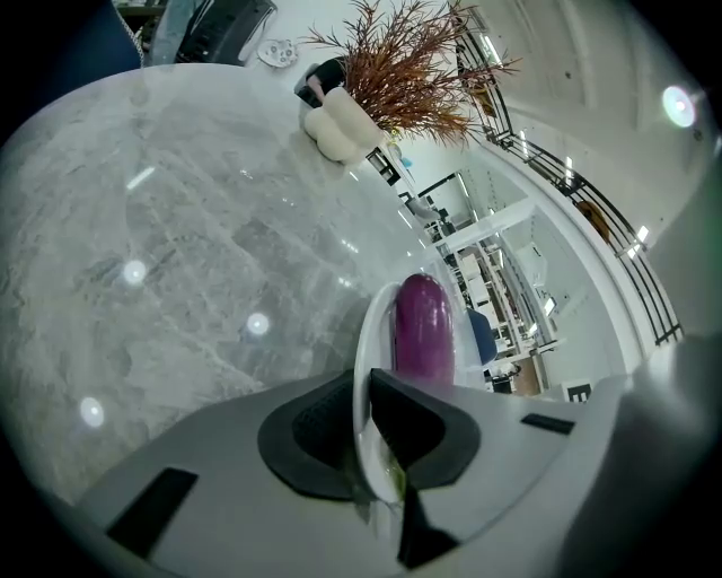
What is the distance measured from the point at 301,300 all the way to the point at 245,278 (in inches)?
1.46

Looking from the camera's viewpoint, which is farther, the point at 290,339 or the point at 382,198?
the point at 382,198

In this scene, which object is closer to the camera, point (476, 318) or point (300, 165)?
point (300, 165)

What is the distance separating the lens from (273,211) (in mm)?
113

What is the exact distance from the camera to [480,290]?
2393mm

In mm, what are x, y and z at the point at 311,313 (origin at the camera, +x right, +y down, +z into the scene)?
(-34, 17, 109)

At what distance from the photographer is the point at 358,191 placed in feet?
0.83

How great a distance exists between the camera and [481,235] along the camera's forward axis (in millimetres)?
2598

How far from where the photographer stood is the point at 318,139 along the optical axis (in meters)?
0.19

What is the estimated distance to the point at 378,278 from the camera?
19.6 centimetres

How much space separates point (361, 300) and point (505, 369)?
18.167 ft

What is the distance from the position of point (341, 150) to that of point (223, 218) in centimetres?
20.5

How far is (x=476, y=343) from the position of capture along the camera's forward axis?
2.517ft

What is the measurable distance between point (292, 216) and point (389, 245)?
17.0 cm

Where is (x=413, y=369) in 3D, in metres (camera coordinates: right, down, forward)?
(0.042, 0.069, 0.132)

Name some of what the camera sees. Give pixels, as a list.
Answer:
- eggplant [423,334]

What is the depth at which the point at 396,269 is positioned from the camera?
0.816 ft

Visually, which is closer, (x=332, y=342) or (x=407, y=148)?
(x=332, y=342)
